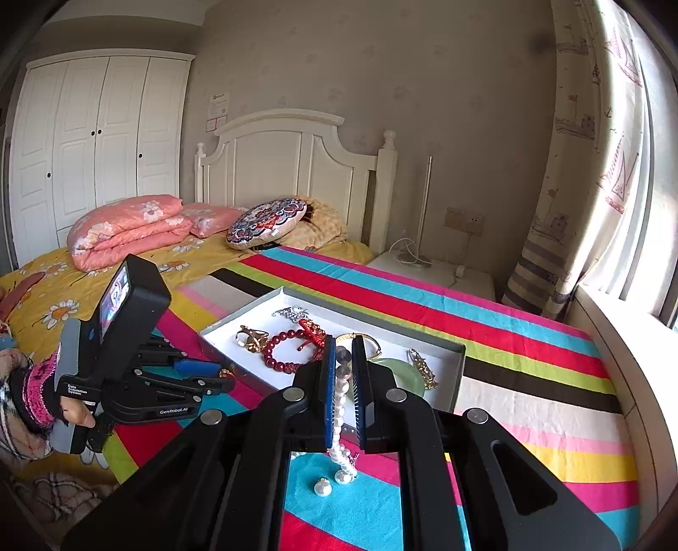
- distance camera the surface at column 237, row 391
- Close to 0.246 metres.
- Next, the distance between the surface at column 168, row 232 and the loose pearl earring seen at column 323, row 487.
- Straight line: 1.369 metres.
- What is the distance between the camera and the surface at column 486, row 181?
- The depth is 0.931 metres.
